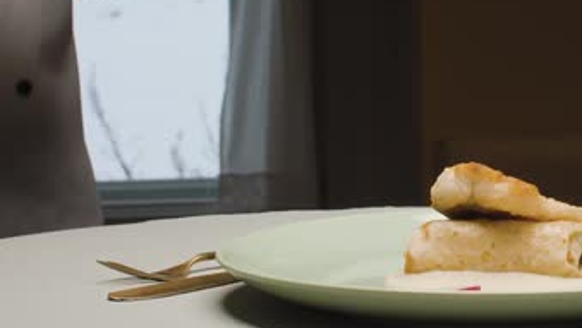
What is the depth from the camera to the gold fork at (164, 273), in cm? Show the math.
Edge pixels: (99, 264), (215, 255)
Physical size parallel to the image plane ≈ 7.6 cm
Apparent size = √((215 - 99)² + (264 - 255)²) = 116 px
Focal length ≈ 2400 px
Distance = focal length × physical size / apparent size = 2400 × 7.6 / 116 = 157.2 cm
